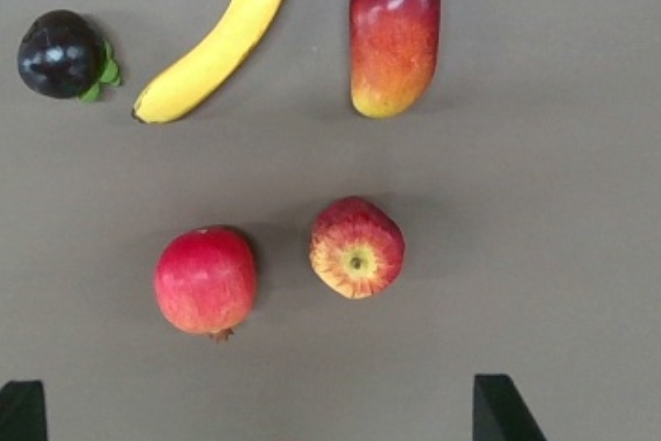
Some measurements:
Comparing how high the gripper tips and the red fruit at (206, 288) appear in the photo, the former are lower.
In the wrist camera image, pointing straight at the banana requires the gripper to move up.
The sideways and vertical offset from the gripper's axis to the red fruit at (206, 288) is 6.5 cm to the left and 9.0 cm down.
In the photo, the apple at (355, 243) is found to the right of the gripper.
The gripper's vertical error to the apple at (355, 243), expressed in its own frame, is 5.6 cm down.
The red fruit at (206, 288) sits 36.8 cm from the gripper's fingertips.
